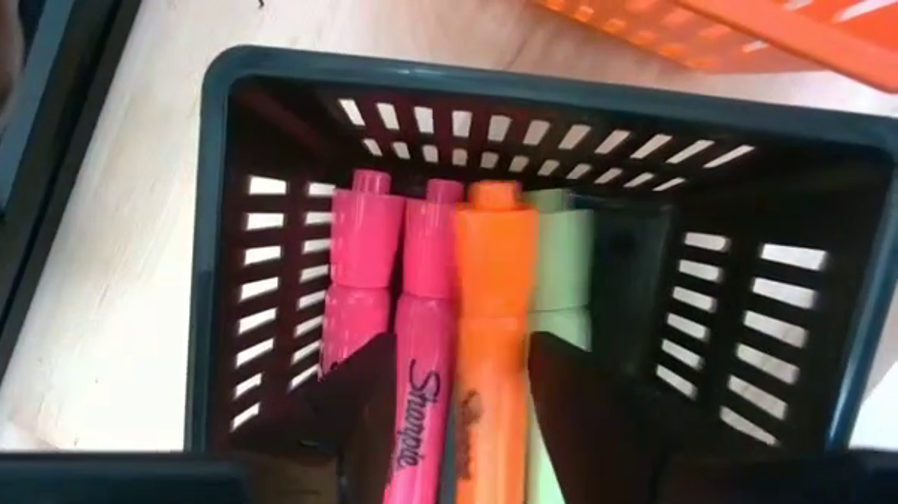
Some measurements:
In which horizontal direction in the image should the gripper be moved to increase its clearance from the pale green highlighter near x=563, y=269? left
Considering the location of the pale green highlighter near x=563, y=269, what displacement along the camera's left/right, up/down and forward/back would the orange highlighter near x=491, y=319 need to reach it? Give it in centimetres. 1.6 right; 1.0 up; 0.4 forward
